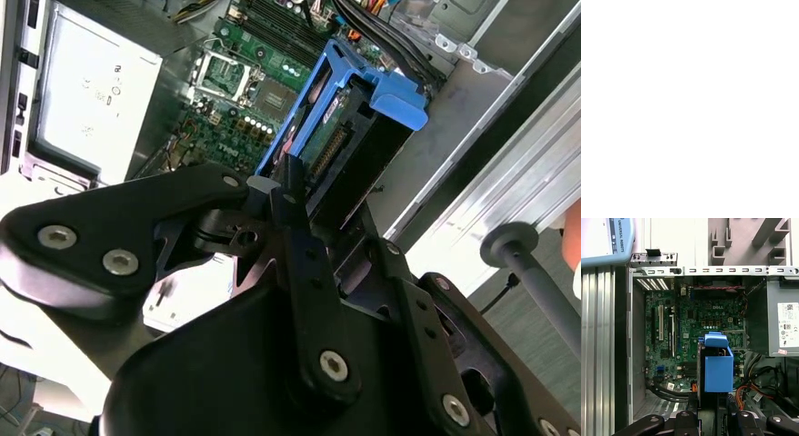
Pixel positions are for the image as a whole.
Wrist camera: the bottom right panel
point (707, 361) depth from viewpoint: 4.6 inches
the grey power-supply box at pixel (787, 324) depth from viewpoint: 11.9 inches
the motherboard at pixel (693, 327) depth from viewpoint: 17.7 inches
the disk at pixel (717, 370) depth from viewpoint: 4.6 inches
